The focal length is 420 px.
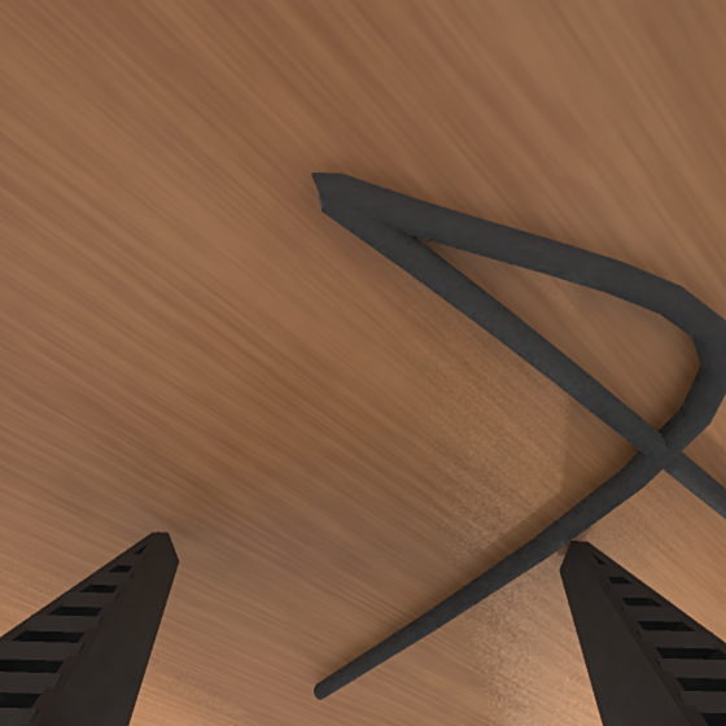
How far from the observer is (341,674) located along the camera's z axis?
15.7cm

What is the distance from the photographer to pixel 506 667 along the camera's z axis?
15.5 centimetres

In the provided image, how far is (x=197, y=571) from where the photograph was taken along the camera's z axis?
0.433ft

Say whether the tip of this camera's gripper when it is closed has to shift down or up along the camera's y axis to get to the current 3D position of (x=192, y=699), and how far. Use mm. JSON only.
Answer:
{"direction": "down", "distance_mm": 96}

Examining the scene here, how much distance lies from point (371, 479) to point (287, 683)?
0.412ft

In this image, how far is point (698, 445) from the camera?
0.312ft

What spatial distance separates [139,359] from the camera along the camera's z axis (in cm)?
9.0

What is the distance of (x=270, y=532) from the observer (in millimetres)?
120

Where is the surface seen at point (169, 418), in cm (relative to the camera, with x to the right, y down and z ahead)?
(-4.5, 1.3, 9.9)

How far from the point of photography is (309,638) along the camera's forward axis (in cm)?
15.1

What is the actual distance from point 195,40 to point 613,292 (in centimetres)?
7.6

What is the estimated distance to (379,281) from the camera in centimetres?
7.8

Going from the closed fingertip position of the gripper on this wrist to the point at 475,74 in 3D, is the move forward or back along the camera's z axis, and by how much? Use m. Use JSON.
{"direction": "back", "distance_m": 0.056}

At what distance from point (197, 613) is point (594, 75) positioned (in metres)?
0.178

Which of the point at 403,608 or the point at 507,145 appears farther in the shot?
the point at 403,608

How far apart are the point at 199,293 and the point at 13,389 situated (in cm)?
5.4

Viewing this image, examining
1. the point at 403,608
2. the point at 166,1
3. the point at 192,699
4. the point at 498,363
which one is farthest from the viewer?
the point at 192,699

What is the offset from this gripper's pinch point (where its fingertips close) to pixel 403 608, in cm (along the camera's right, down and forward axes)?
(1.2, 2.8, 2.1)

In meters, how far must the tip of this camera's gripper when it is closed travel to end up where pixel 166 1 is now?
0.121

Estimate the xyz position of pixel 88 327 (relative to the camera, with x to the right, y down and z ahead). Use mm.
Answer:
(-56, -7, 87)

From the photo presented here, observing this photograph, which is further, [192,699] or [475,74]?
[192,699]

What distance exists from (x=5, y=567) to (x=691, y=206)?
0.667 feet

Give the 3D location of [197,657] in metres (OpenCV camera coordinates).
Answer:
(-0.064, 0.114, 0.164)

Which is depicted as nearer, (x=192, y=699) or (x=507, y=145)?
(x=507, y=145)

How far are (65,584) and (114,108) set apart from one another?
0.485ft

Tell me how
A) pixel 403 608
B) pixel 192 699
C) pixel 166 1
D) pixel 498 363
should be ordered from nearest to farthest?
1. pixel 166 1
2. pixel 498 363
3. pixel 403 608
4. pixel 192 699

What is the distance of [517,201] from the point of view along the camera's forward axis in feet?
0.228
